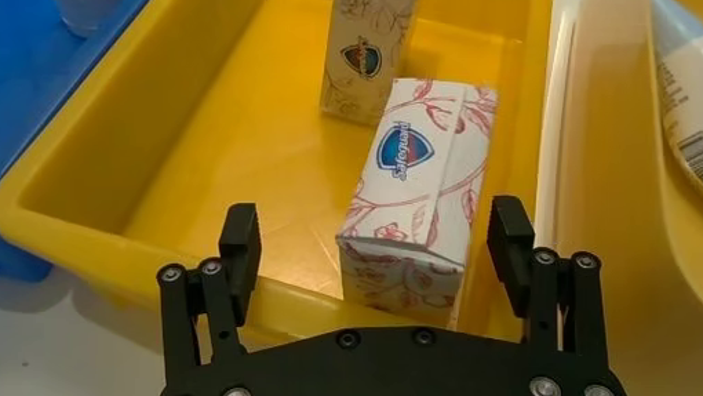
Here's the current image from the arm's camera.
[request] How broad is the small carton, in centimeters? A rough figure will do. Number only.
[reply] 3
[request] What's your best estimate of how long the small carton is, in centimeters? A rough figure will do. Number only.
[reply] 7
